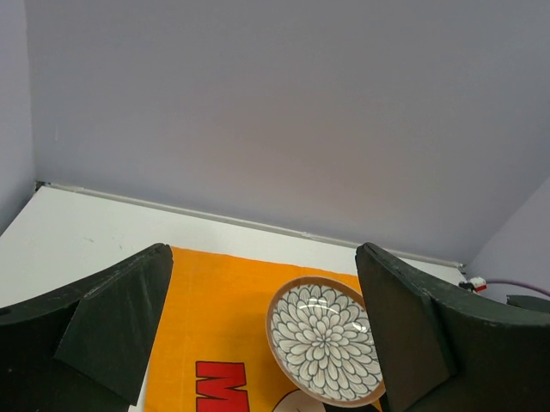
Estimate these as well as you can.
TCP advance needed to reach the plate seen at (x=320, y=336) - 3.8 inches
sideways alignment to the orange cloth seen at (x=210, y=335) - Left: 3.9 inches
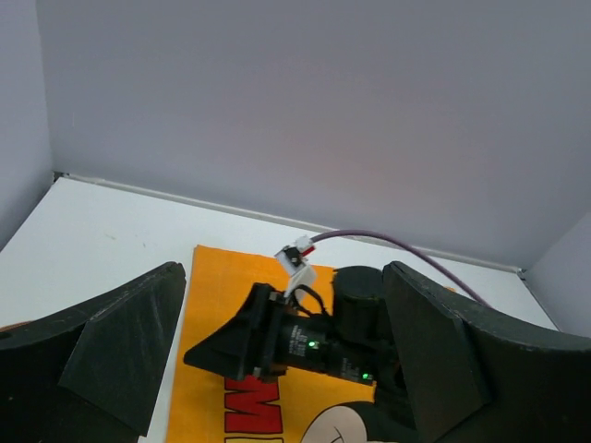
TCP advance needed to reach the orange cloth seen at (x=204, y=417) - 0.5 inches
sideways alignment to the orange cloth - Left: 4.2 inches
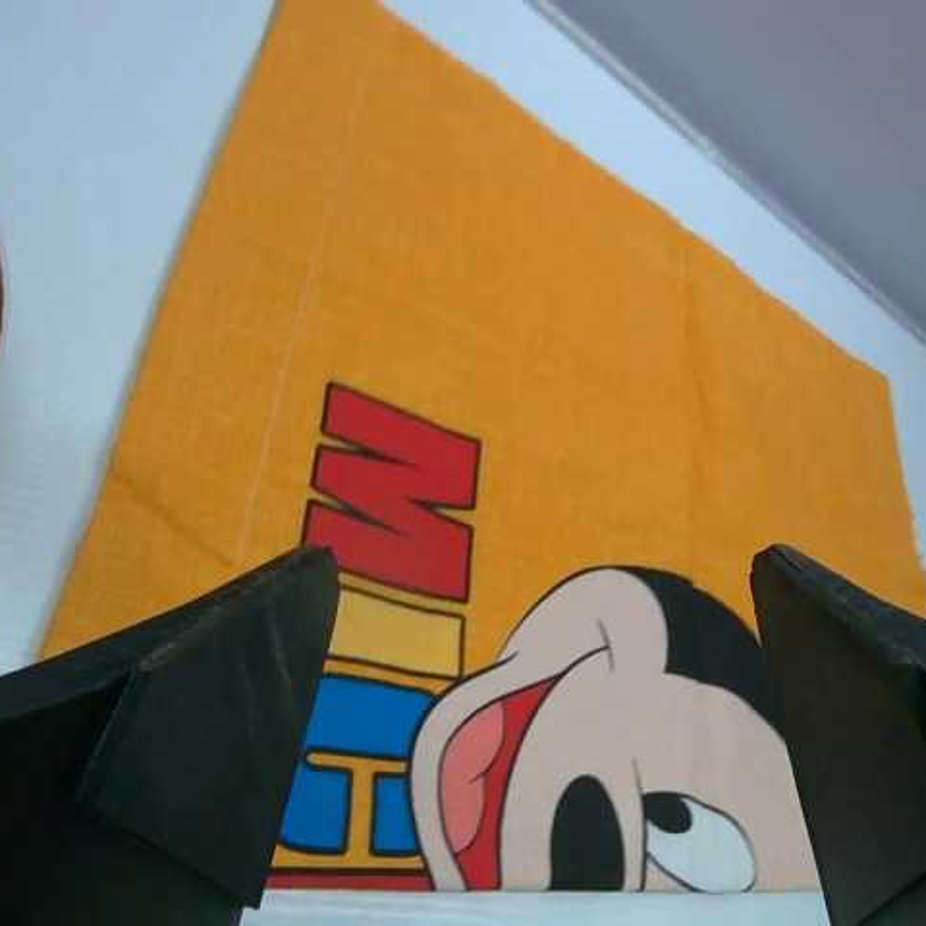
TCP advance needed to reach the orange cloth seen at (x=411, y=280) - 8.3 inches
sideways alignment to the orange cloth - Left: 2.7 inches
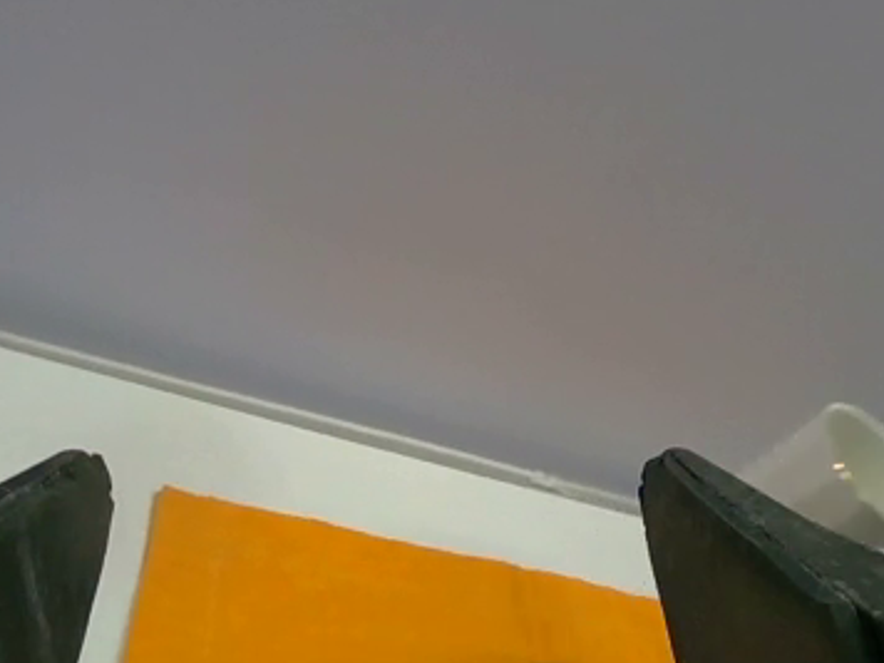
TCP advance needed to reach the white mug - 7.0 inches
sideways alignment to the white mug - Right: 8.8 inches
